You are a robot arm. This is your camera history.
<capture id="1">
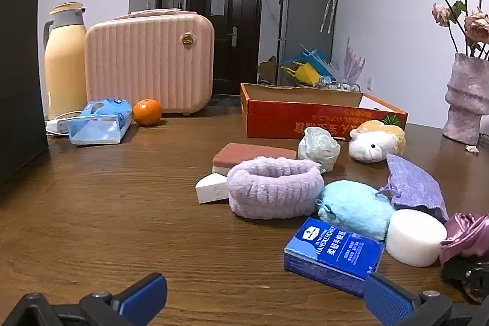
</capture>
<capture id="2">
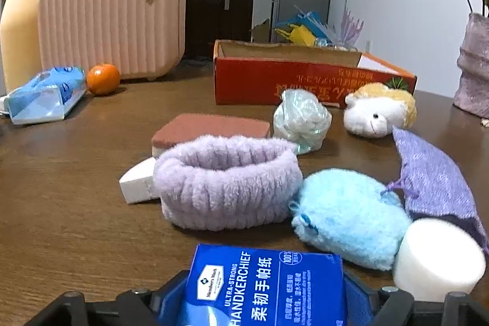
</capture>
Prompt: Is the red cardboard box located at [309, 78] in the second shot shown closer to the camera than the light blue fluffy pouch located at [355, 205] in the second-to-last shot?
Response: no

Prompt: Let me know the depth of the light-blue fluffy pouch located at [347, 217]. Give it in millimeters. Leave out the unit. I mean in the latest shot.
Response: 185

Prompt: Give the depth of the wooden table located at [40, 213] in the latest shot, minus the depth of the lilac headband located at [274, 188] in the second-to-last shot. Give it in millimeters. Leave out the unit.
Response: -79

